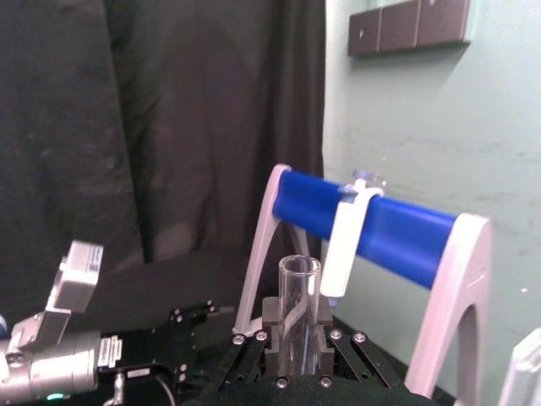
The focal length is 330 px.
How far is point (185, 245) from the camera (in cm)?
82.2
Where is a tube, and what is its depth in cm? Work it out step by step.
Pixel: (303, 285)
Edges: (279, 315), (316, 315)
Size in pixels = 316 − 279 = 37 px
Real size ≈ 1.6 cm
Depth = focal length × real size ÷ size in pixels = 330 × 1.6 ÷ 37 = 14.3 cm
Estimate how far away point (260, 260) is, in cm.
51.4
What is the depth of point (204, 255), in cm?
81.0
